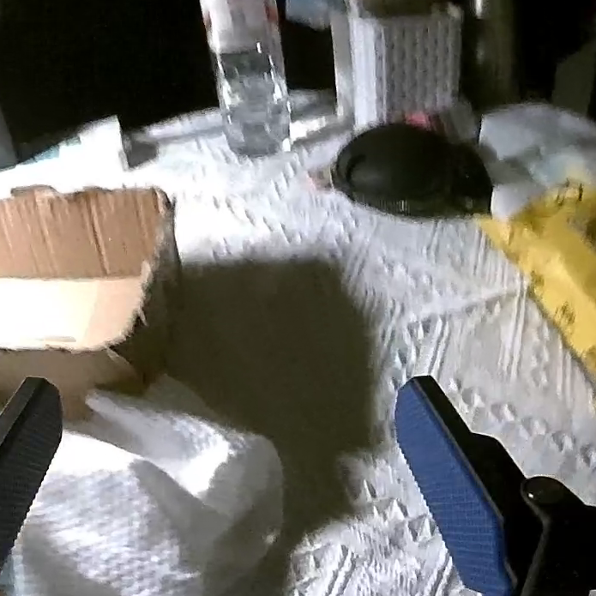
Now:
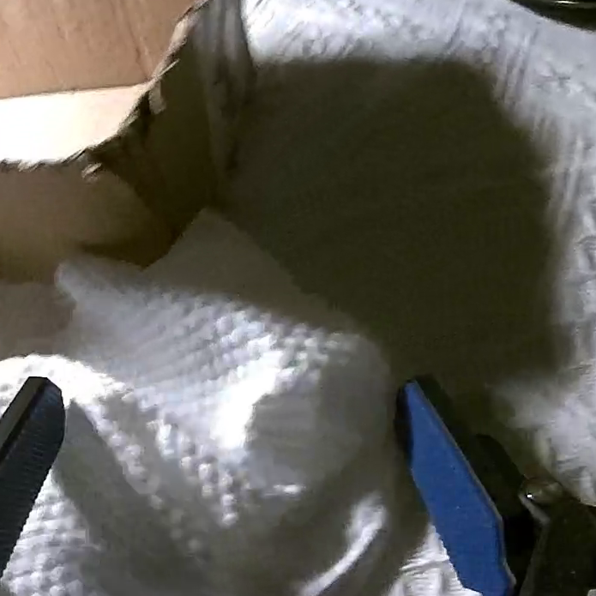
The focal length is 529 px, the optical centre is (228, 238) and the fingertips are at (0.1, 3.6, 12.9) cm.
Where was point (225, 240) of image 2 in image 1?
[177, 390]
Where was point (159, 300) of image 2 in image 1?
[154, 416]
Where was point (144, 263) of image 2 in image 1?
[135, 395]
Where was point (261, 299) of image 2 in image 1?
[204, 419]
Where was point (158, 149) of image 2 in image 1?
[142, 341]
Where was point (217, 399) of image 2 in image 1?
[186, 468]
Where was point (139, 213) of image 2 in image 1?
[129, 373]
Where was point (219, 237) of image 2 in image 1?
[173, 388]
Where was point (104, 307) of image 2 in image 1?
[123, 417]
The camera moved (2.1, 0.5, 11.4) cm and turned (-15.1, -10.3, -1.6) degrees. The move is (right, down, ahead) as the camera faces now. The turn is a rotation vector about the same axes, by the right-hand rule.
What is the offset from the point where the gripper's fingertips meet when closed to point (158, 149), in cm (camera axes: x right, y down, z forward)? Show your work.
In image 1: (142, 341)
Lens distortion: small
With the camera's turn undone = (142, 341) rotated by (15.1, 10.3, 1.6) degrees = (238, 198)
Shift in x = 238 - 158 = 80 px
Pixels from centre = 238 - 228 = 10 px
Depth = (focal length · move right - pixels from centre · move ahead) / shift = (529 · 2.1 - 10 · 11.4) / 80 = (1110.9 - 114) / 80 = 996.9 / 80 = 12.5 cm
Right of the camera = (x - centre x) · depth / focal length = (158 - 228) · 12.5 / 529 = -1.7 cm
Down from the camera = (y - centre y) · depth / focal length = (149 - 238) · 12.5 / 529 = -2.1 cm
From the fingertips = (right, down, depth) - fingertips = (-1.7, -2.1, 12.5) - (0.1, 3.6, 12.9) = (-1.8, -5.7, -0.4) cm
Would the fingertips close on that exact spot? no
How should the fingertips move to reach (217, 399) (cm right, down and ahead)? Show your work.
In image 1: (186, 468)
Lens distortion: too large to triangulate
Estimated depth ≈ 10.6 cm
Right of the camera = (x - centre x) · depth / focal length = (217 - 228) · 10.6 / 529 = -0.2 cm
Down from the camera = (y - centre y) · depth / focal length = (399 - 238) · 10.6 / 529 = 3.2 cm
From the fingertips = (right, down, depth) - fingertips = (-0.2, 3.2, 10.6) - (0.1, 3.6, 12.9) = (-0.3, -0.4, -2.3) cm
Would the fingertips close on that exact spot? yes
